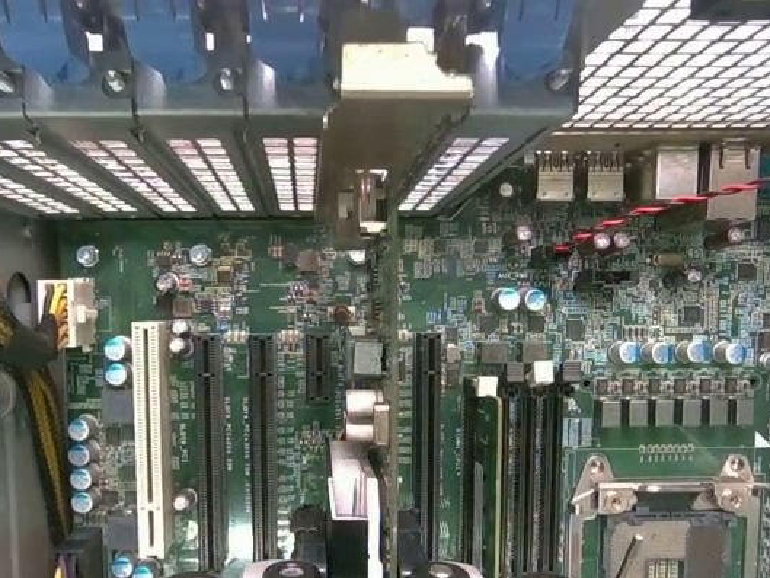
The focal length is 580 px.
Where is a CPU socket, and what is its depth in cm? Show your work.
Position in the image: (673, 559)
Endpoints: (566, 545), (759, 553)
Size in the image = sqrt((759 - 566)^2 + (553 - 545)^2) = 193 px
Actual size: about 7.8 cm
Distance from the camera = focal length * actual size / size in the image = 580 * 7.8 / 193 = 23.4 cm
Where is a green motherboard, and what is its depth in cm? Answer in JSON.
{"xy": [281, 291], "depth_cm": 21.5}
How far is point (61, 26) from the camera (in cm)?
9.0
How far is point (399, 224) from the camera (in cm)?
21.5
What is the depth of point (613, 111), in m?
0.162
